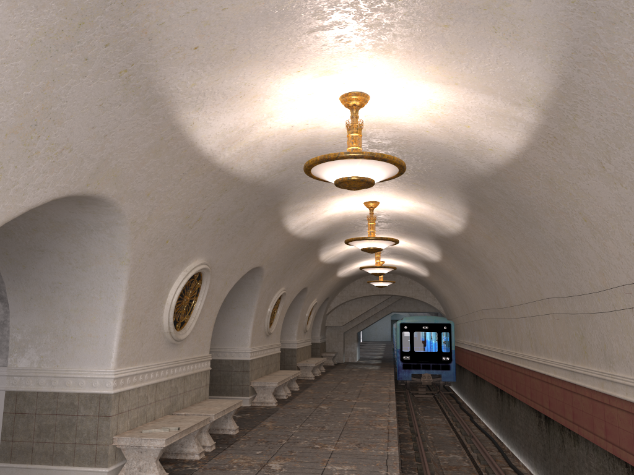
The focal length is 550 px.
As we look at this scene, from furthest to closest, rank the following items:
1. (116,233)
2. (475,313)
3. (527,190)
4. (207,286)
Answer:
(475,313), (207,286), (527,190), (116,233)

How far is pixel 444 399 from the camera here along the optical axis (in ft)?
65.6

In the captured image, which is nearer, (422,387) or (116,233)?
(116,233)

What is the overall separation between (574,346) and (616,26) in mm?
5419

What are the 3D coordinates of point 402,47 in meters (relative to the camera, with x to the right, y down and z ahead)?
(0.69, -1.55, 4.47)

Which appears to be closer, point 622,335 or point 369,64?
point 369,64

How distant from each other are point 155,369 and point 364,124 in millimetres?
4085

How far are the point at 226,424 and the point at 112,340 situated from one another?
3.37 m

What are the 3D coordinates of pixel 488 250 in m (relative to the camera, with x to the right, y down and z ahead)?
(3.14, 0.24, 10.06)

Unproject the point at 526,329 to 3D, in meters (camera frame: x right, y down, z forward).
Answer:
(3.86, 1.69, 10.11)

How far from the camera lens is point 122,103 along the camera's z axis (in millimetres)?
4192

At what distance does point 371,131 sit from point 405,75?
5.12 feet

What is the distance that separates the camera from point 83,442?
6005mm

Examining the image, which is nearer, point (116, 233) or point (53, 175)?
point (53, 175)

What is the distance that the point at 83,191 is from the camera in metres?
4.62

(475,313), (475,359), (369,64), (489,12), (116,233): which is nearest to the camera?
(489,12)

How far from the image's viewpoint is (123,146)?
4622 millimetres

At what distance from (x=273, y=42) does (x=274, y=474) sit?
15.8 ft

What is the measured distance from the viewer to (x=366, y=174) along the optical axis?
5178mm

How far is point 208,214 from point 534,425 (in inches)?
290

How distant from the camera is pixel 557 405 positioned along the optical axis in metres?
8.48

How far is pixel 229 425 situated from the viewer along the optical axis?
28.9 ft

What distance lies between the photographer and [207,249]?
307 inches
